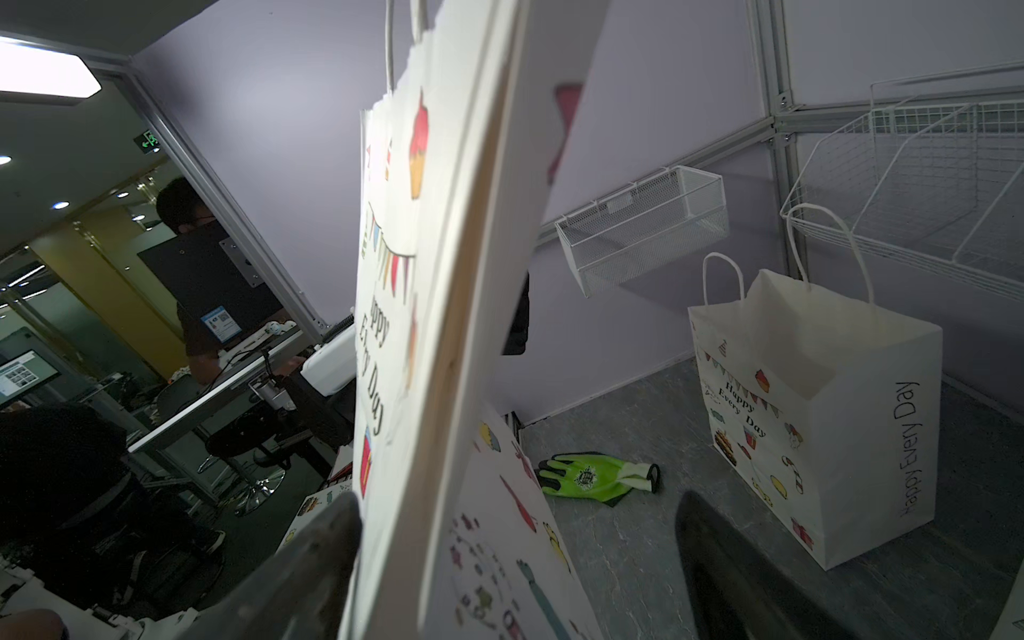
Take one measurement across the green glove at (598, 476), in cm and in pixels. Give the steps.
Actual span ≈ 8.1 cm
Opposite edges: (594, 500), (603, 454)
Span in the image = √((603 − 594)² + (500 − 454)²) = 47 px
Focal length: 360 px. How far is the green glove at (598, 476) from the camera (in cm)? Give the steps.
Distance from the camera = focal length × actual span ÷ span in the image = 360 × 8.1 ÷ 47 = 62.0 cm
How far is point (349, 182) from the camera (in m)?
0.692
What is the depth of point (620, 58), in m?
0.632
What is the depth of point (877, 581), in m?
0.413
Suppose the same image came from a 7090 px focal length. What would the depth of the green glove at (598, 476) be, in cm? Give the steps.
Distance from the camera = focal length × actual span ÷ span in the image = 7090 × 8.1 ÷ 47 = 1221.9 cm
